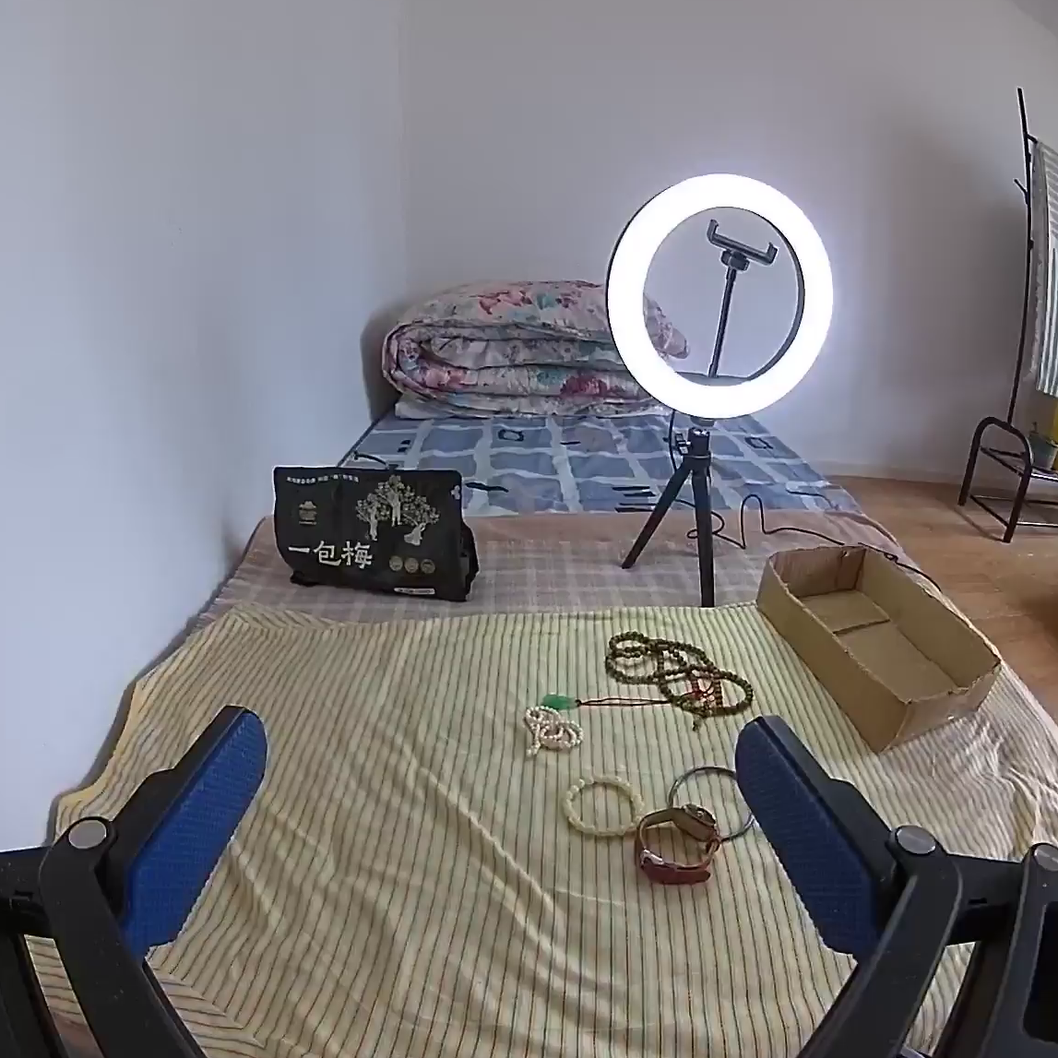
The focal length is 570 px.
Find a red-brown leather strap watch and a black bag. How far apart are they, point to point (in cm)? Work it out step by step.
Red-brown leather strap watch: at (695, 823), depth ≈ 35.3 cm
Black bag: at (382, 531), depth ≈ 62.9 cm
Difference across the image ≈ 34.3 cm
Depth difference = 62.9 - 35.3 = 27.6 cm
Total distance = √(difference across the image² + depth difference²) = √(34.3² + 27.6²) = 44.0 cm
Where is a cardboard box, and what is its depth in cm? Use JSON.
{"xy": [899, 660], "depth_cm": 48.8}
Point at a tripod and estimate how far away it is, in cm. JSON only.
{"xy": [695, 464], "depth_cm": 60.2}
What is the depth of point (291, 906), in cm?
31.3
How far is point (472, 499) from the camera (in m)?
0.929
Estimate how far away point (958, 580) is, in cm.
121.4
